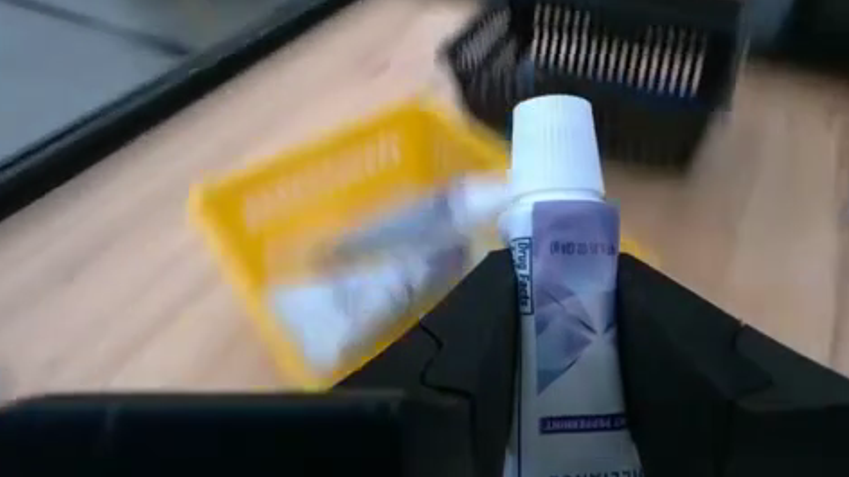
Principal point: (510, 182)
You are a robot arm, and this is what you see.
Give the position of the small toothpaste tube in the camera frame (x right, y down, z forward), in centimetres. (0.7, 1.9, 8.8)
